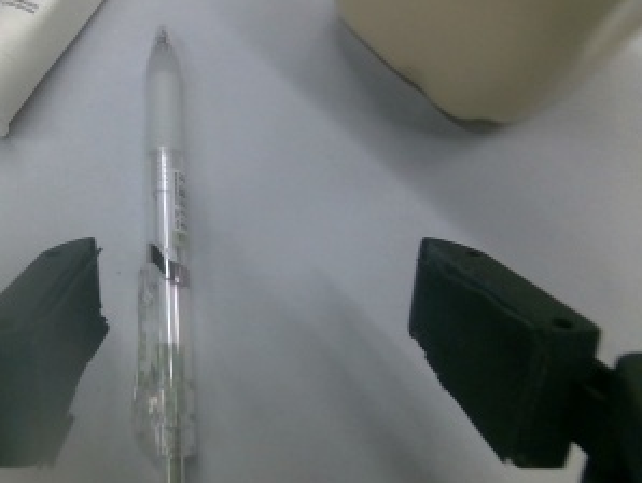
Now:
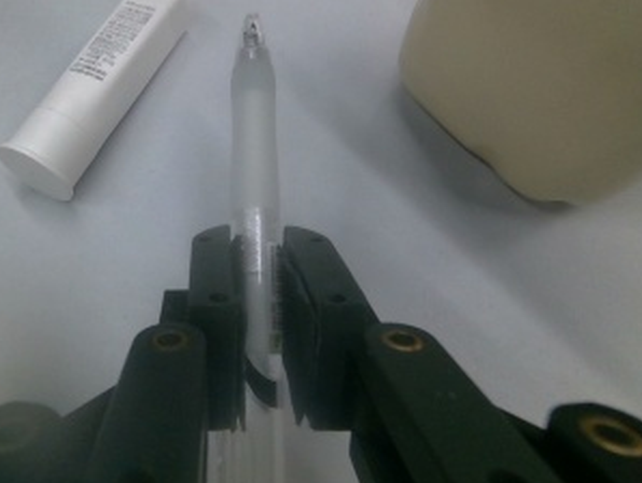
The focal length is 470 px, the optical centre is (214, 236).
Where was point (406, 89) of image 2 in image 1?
[342, 21]
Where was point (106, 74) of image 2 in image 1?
[38, 7]
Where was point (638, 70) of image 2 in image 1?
out of view
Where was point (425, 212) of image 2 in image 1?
[357, 136]
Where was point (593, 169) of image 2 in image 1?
[506, 76]
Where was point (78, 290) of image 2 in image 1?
[15, 220]
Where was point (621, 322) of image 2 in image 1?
[541, 233]
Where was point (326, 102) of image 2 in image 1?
[264, 35]
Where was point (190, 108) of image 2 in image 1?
[129, 45]
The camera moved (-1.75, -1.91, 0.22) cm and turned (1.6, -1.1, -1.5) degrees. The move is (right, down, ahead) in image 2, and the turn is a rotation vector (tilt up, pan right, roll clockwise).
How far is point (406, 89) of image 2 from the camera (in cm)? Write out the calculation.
Same point in image 1: (342, 21)
Lens distortion: small
With the camera's turn undone = (342, 21) rotated by (-1.6, 1.1, 1.5) degrees = (356, 39)
Shift in x = 356 − 406 = -50 px
Pixels from centre = 356 − 214 = 142 px
Depth = (focal length × move right − pixels from centre × move ahead) ÷ shift = (470 × (-1.75) − 142 × 0.22) ÷ (-50) = (-822.5 − 31.24) ÷ (-50) = -853.74 ÷ (-50) = 17.1 cm
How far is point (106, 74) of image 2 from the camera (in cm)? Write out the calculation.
Same point in image 1: (38, 7)
Lens distortion: small
With the camera's turn undone = (38, 7) rotated by (-1.6, 1.1, 1.5) degrees = (56, 20)
Shift in y = 20 − 74 = -54 px
Pixels from centre = 20 − 236 = -216 px
Depth = (focal length × move down − pixels from centre × move ahead) ÷ shift = (470 × (-1.91) − (-216) × 0.22) ÷ (-54) = (-897.7 − (-47.52)) ÷ (-54) = -850.18 ÷ (-54) = 15.7 cm
